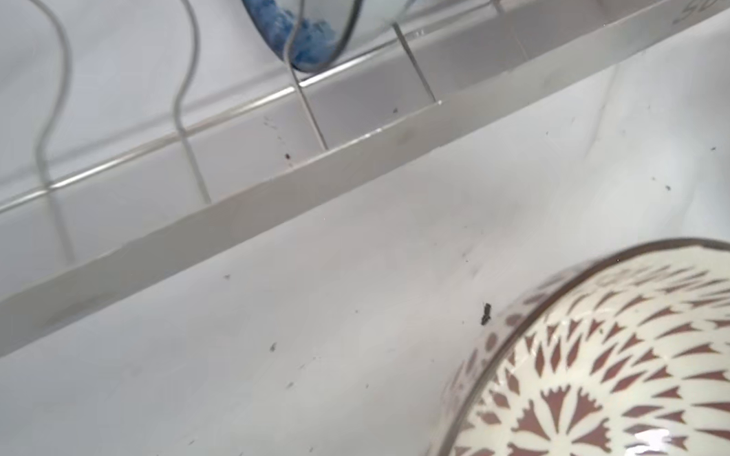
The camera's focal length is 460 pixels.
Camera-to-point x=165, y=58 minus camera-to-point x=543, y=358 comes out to 0.085 metres.
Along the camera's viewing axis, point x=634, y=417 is 0.124 metres out.
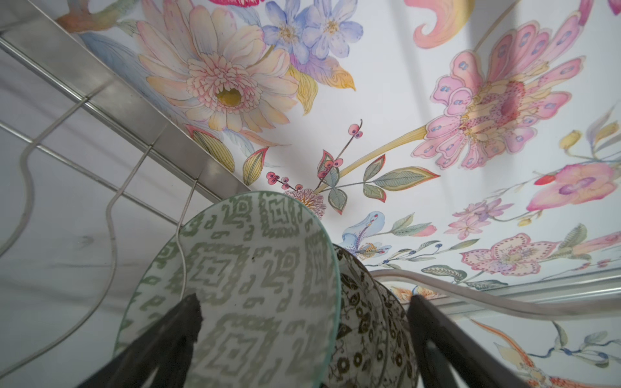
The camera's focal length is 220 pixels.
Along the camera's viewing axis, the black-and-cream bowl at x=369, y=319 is 0.172 metres out.
